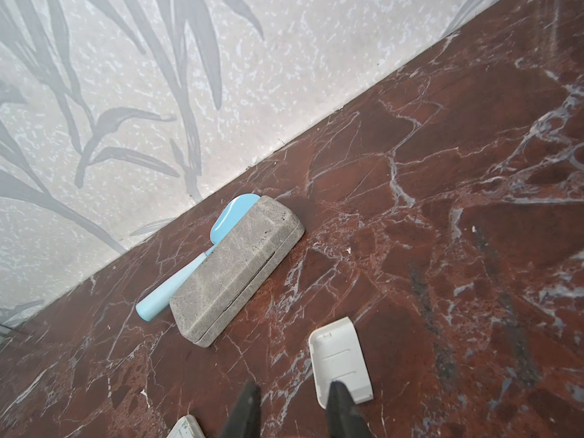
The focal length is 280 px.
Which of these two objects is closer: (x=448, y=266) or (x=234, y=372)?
(x=448, y=266)

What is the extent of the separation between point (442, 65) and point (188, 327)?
16.29 inches

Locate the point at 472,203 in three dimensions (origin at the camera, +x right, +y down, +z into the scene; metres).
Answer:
(0.149, -0.012, 0.238)

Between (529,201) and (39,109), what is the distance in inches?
23.57

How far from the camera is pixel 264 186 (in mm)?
421

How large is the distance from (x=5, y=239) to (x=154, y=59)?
44.5 centimetres

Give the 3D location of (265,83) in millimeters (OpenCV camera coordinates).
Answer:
(-42, -194, 448)

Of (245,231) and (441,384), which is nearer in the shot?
(441,384)

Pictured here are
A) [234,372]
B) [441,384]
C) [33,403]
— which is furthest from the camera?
[33,403]

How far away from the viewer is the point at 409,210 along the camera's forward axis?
267 mm

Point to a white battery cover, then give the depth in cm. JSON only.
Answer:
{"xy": [338, 361], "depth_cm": 21.1}

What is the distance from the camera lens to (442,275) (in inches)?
8.48

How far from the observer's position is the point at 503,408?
15.6 centimetres

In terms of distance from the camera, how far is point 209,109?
0.457 m

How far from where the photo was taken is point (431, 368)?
0.184 meters

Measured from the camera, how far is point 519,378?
0.524 feet

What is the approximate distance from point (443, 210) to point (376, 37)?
30.7 centimetres

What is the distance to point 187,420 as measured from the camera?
0.241m
